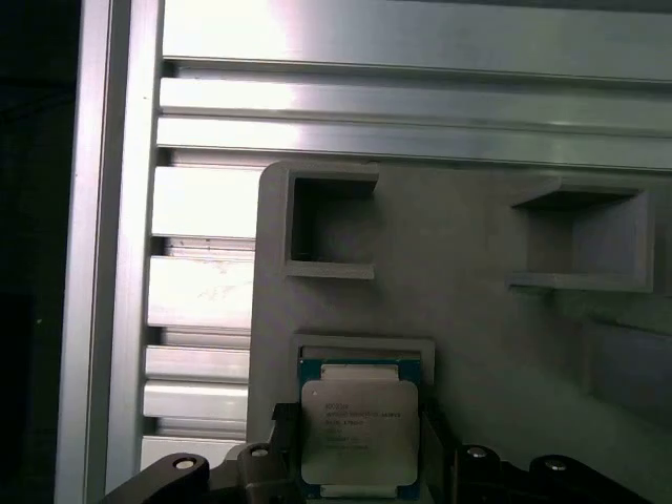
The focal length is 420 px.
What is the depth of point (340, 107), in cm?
18.6
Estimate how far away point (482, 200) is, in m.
0.18
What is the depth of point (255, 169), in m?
0.19
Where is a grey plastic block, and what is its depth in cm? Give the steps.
Position in the image: (591, 231)
Edge pixels: (528, 232), (653, 237)
Span in the image = sqrt((653 - 528)**2 + (237 - 232)**2) = 125 px
Actual span ~ 4.6 cm
Depth = focal length * actual span / span in the image = 420 * 4.6 / 125 = 15.5 cm
